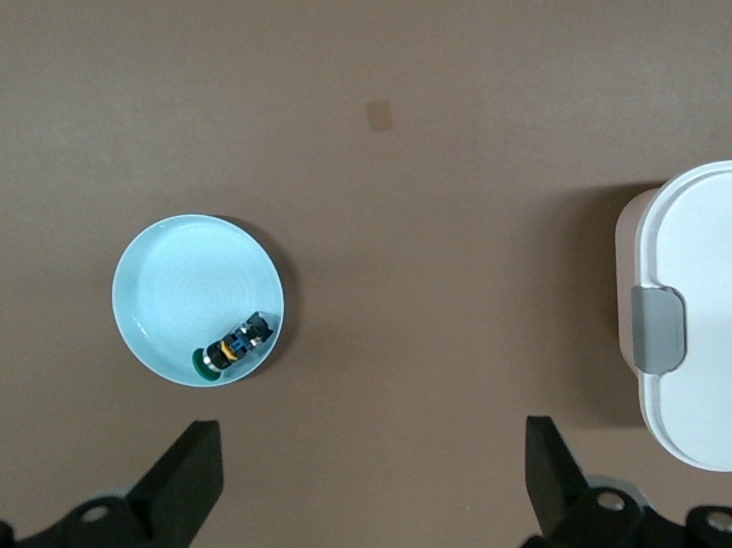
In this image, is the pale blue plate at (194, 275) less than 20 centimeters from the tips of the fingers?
No.

